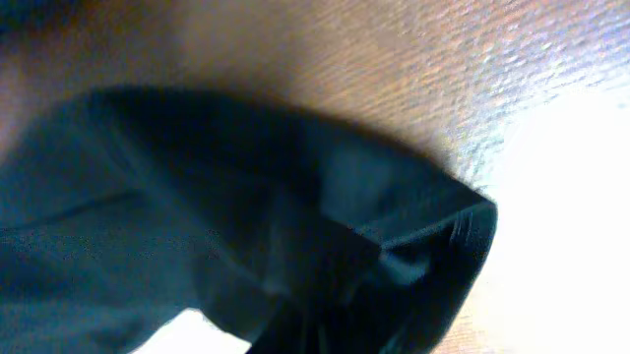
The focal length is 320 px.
forward gap from the gripper tips along the approach axis to the black garment seen at x=211, y=203 - 3.8 centimetres
TCP aim correction toward the black garment seen at x=211, y=203 - left by 4.0 centimetres, up by 0.9 centimetres
